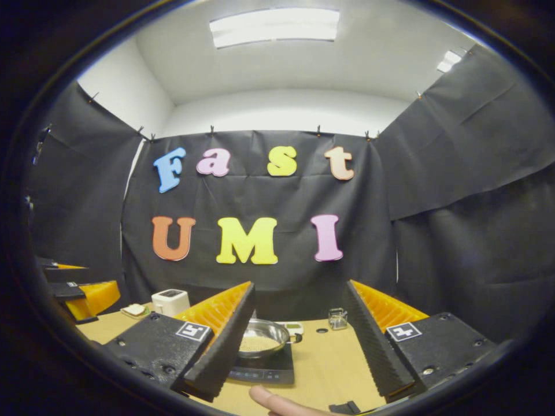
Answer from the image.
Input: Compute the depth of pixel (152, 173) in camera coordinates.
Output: The camera is 1158 mm from pixel (152, 173).
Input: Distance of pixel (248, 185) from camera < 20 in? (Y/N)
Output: N.
